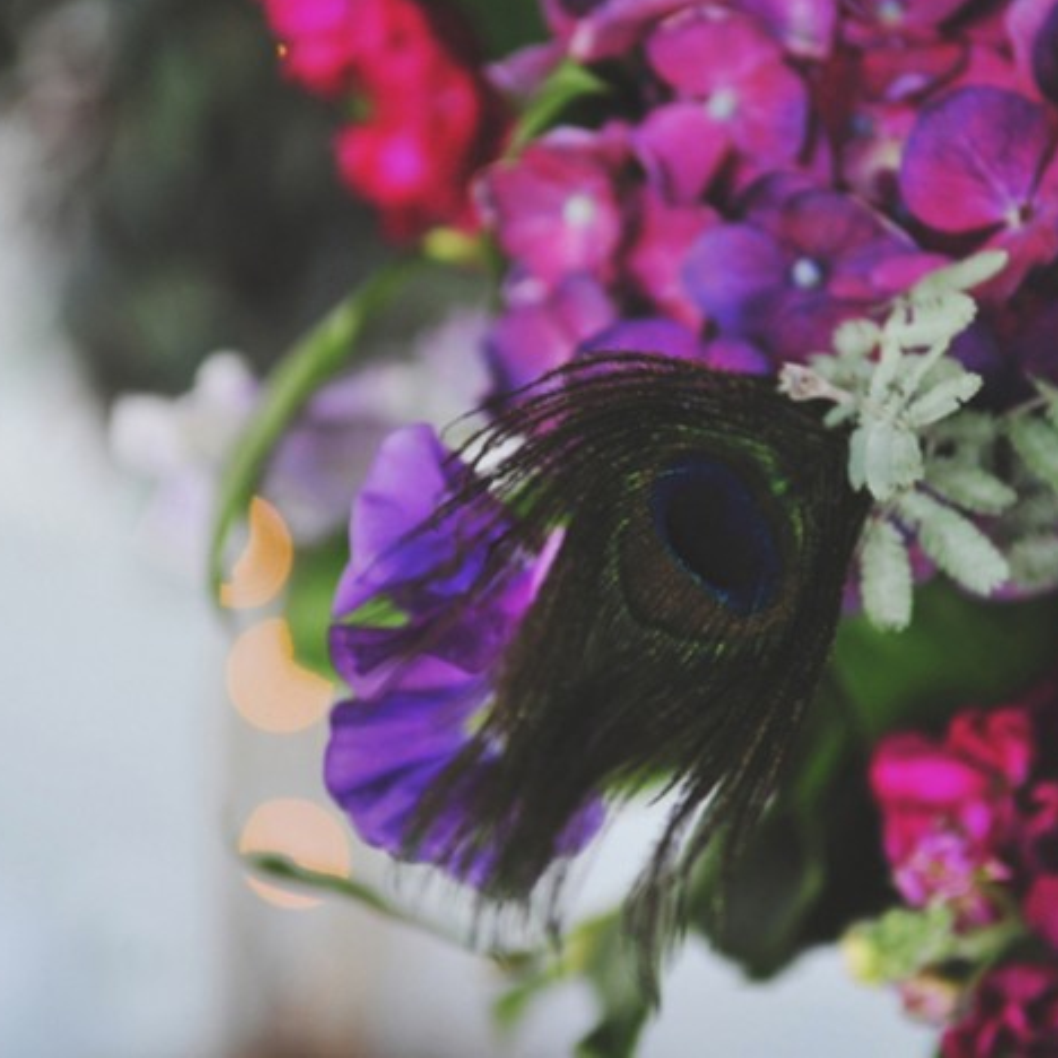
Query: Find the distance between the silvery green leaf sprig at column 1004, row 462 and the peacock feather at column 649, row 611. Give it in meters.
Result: ~0.08 m
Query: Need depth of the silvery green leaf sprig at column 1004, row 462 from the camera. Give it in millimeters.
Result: Roughly 448 mm.
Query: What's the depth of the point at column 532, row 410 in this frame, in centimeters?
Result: 41 cm.
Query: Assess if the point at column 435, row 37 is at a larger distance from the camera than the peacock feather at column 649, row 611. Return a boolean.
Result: True
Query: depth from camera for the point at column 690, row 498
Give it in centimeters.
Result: Close to 40 cm.
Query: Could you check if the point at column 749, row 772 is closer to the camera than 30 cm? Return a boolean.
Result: False
